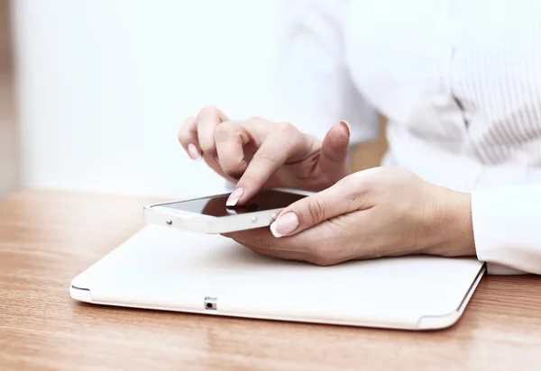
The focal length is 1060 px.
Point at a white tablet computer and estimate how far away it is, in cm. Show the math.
Position in the image: (276, 282)
Edges: (74, 278), (471, 293)
Size in pixels = sqrt((471 - 74)^2 + (293 - 278)^2) = 397 px
Actual size ≈ 24.7 cm
Distance from the camera = focal length * actual size / size in pixels = 1060 * 24.7 / 397 = 65.9 cm
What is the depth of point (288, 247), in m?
0.684
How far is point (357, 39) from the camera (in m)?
0.915
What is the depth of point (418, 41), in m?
0.877
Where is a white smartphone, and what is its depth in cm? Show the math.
Position in the image: (221, 212)
Edges: (145, 220), (307, 194)
Size in pixels = sqrt((307 - 145)^2 + (220 - 194)^2) = 164 px
Actual size ≈ 10.4 cm
Distance from the camera = focal length * actual size / size in pixels = 1060 * 10.4 / 164 = 67.2 cm
